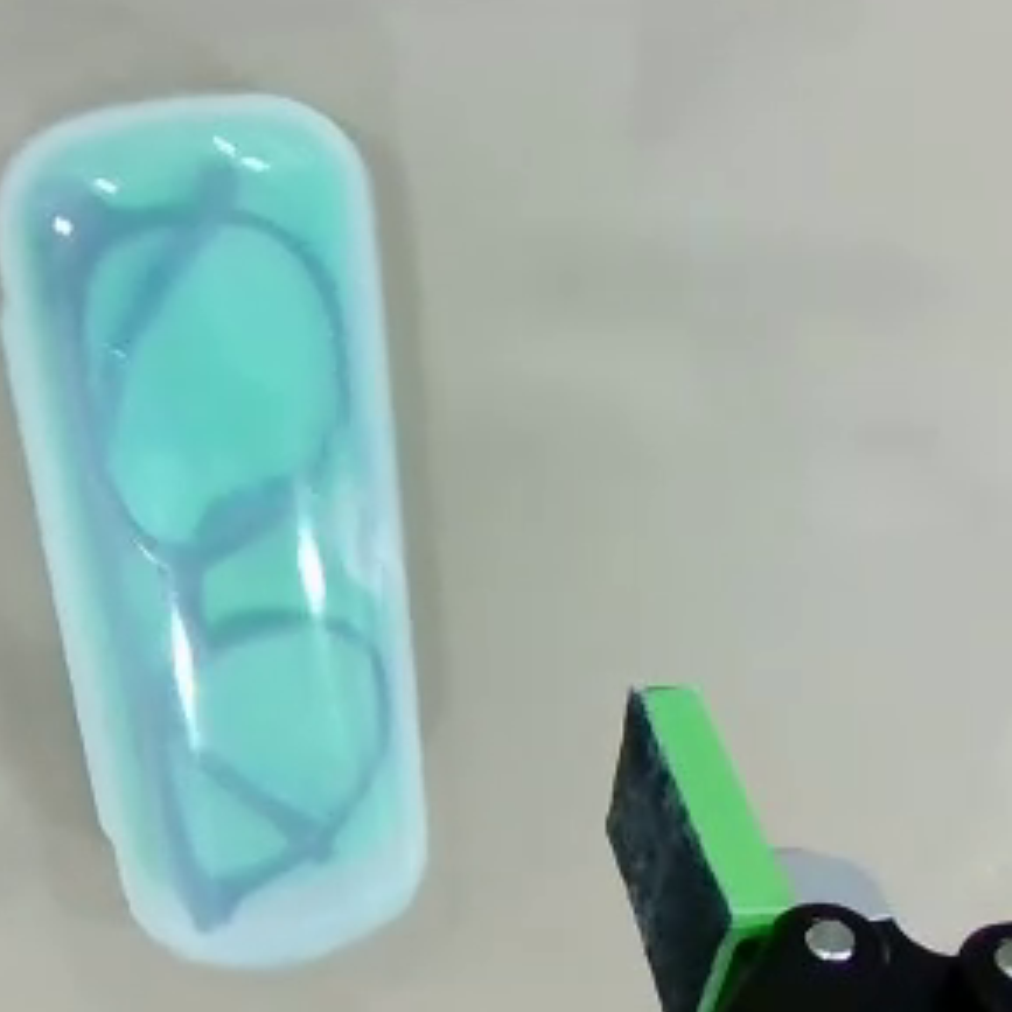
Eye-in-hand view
Measured side to side, is the mint green case larger than 4.2 inches? Return a boolean. -> false
From this vantage point, how far off is the mint green case, in inches? -> ~7.9 inches
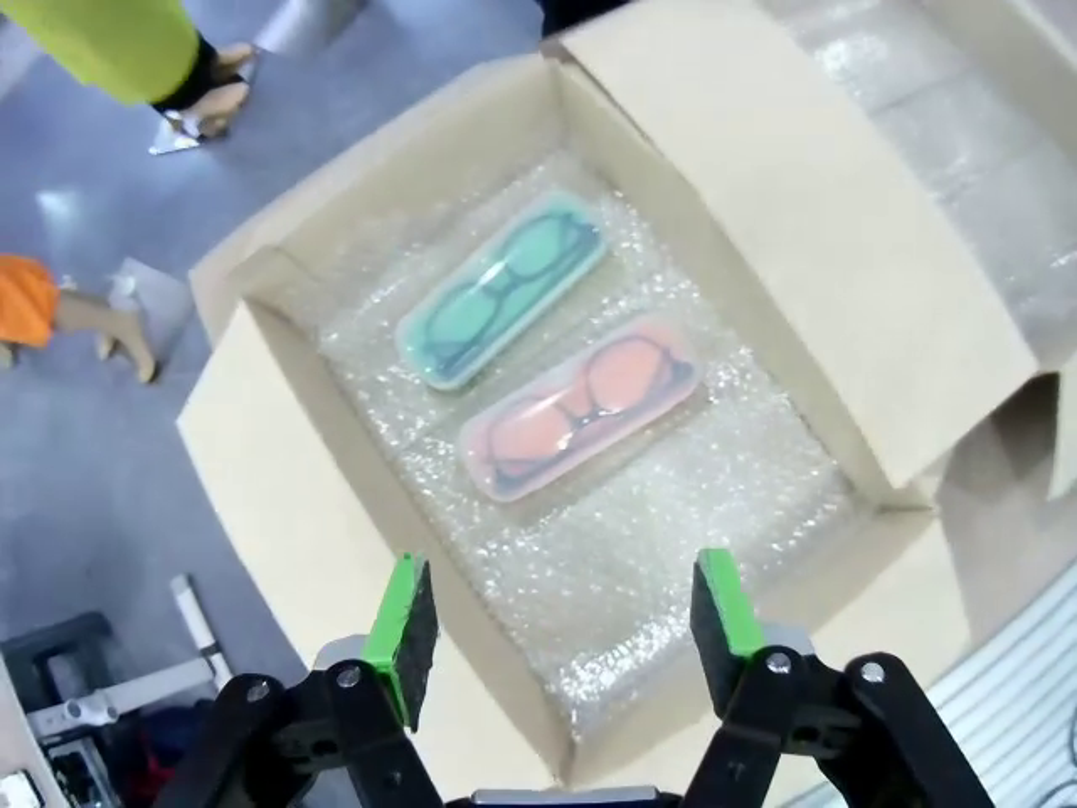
Measured side to side, is the pale pink case larger than 4 inches? Return a boolean. -> false
From this vantage point, how far off is the pale pink case, in inches? -> ~16.3 inches
